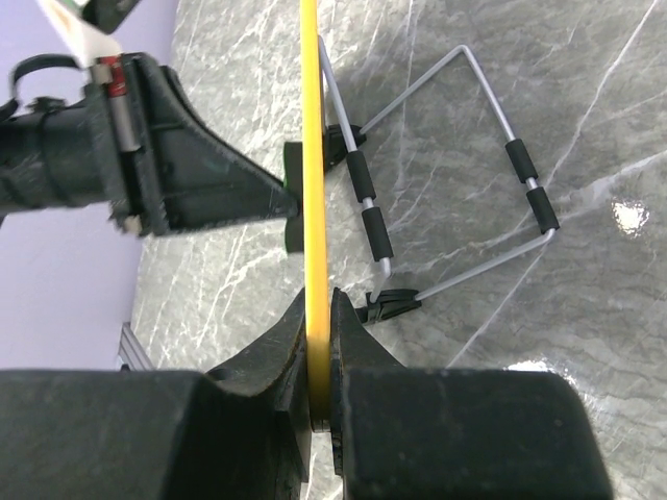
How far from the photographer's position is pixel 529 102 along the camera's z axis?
0.25 meters

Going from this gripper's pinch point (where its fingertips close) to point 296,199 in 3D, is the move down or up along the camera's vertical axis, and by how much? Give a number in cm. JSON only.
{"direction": "up", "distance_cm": 4.9}

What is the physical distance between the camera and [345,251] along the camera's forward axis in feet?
1.20

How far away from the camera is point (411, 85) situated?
1.047 feet

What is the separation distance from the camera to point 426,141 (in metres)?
0.31

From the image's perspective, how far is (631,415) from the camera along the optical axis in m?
0.21

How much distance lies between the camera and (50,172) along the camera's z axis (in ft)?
0.74

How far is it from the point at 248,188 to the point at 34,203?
123mm

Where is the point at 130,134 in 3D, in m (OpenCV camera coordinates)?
(-0.115, -0.062, 0.222)

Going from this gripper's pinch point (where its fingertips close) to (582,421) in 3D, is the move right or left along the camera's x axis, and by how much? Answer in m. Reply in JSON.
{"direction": "right", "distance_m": 0.024}

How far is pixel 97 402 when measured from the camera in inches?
1.27

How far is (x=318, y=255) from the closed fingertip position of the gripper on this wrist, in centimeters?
4.4

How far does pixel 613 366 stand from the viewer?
21.2 cm

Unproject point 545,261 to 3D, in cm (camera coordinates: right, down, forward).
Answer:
(12.0, 0.8, 24.0)

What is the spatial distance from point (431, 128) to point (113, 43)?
21.1 centimetres

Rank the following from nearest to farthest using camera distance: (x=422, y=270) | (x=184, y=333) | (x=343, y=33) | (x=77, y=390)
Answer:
1. (x=77, y=390)
2. (x=422, y=270)
3. (x=343, y=33)
4. (x=184, y=333)

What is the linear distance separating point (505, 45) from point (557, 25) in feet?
0.10

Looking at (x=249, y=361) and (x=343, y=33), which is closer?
(x=249, y=361)

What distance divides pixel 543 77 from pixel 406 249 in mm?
145

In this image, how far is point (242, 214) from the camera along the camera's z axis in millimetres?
255

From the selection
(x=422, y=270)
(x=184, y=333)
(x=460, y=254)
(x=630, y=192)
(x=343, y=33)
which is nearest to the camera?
(x=630, y=192)

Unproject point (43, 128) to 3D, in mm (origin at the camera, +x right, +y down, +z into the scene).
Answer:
(-166, -67, 225)

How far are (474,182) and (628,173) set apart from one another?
0.290ft

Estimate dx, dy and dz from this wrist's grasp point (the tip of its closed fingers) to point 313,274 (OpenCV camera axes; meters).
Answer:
(-0.002, -0.012, -0.042)

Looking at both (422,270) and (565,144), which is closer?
(565,144)

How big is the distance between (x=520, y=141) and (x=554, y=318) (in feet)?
0.35

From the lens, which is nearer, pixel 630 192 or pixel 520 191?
pixel 630 192
